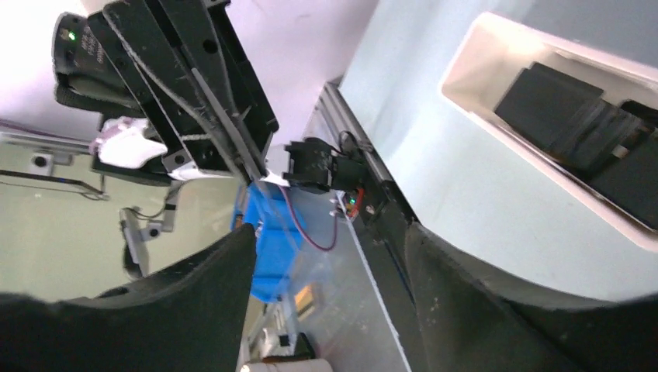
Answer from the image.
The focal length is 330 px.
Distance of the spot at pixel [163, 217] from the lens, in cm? It's 93.6 cm away.
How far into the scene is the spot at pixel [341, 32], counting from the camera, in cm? 75.2 cm, roughly.
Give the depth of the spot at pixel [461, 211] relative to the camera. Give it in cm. Approximately 42.5 cm.
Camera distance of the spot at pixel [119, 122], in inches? Looks like 17.1 in.
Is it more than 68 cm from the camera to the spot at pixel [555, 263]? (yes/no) no
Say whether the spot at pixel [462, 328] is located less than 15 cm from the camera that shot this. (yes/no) yes
